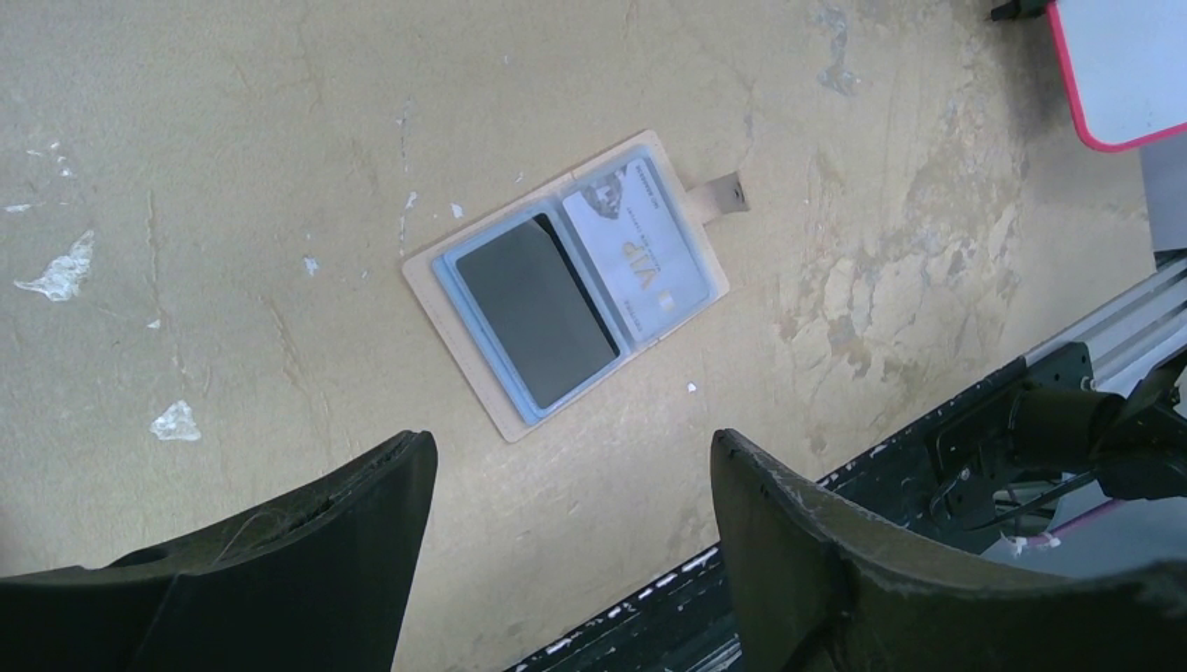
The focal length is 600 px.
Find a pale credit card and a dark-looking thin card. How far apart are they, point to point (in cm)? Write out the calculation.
Pale credit card: at (624, 223), depth: about 32.1 cm
Dark-looking thin card: at (521, 279), depth: about 29.7 cm
Gap in the image plane: about 6.1 cm
Depth gap = 32.1 - 29.7 = 2.4 cm
Straight-line distance = sqrt(gap in the image plane^2 + depth gap^2) = sqrt(6.1^2 + 2.4^2) = 6.6 cm
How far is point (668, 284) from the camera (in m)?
0.332
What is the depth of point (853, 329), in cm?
40.6
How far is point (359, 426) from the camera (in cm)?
27.7
